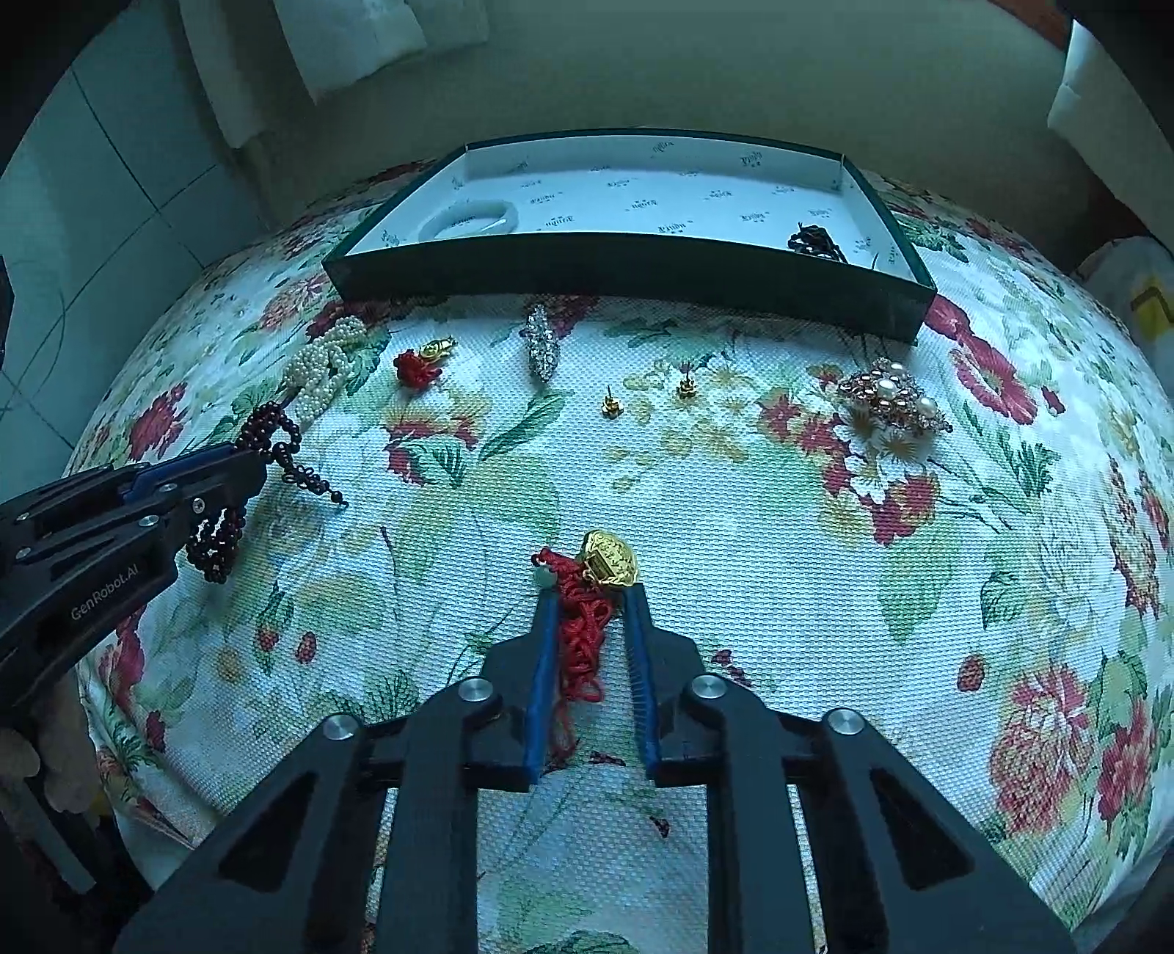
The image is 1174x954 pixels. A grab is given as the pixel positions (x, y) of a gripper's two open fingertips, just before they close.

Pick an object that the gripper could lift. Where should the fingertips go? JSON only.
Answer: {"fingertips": [[275, 388], [371, 351]]}

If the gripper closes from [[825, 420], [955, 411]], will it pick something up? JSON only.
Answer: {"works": true}

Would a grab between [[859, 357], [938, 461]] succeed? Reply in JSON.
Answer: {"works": true}

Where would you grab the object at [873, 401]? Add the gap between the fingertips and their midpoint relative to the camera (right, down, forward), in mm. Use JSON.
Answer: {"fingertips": [[861, 357], [924, 461]], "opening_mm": 56, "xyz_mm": [122, -35, 152]}

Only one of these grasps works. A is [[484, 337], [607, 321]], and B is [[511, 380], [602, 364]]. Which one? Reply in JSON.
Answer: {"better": "A", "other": "slips"}

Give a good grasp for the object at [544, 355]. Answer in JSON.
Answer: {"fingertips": [[508, 349], [579, 343]]}

